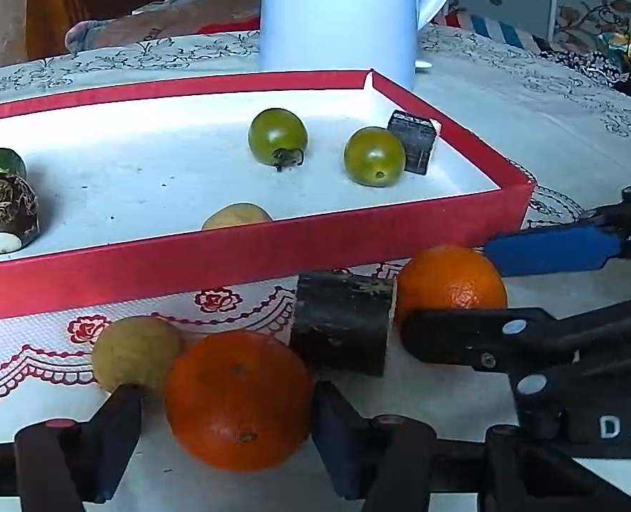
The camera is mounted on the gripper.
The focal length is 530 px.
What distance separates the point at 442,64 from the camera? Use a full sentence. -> The point at 442,64 lies at roughly 593 mm from the camera.
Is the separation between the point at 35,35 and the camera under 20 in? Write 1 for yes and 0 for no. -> 0
